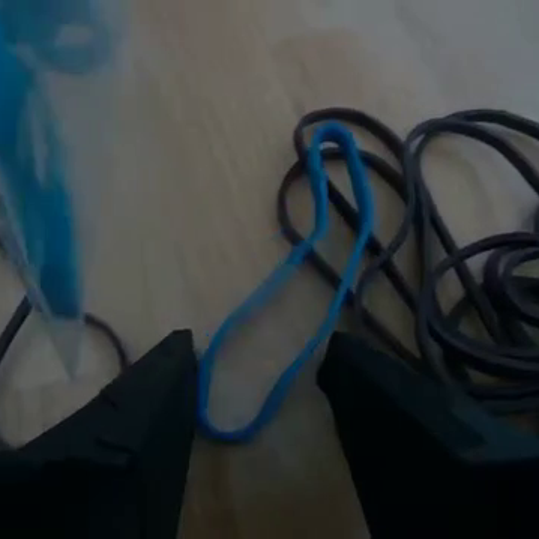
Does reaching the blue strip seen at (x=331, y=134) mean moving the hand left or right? Right.
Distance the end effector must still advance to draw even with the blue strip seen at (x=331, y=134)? ~3.6 centimetres.
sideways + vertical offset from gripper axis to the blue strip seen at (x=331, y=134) Right by 2.0 centimetres / up by 4.5 centimetres.
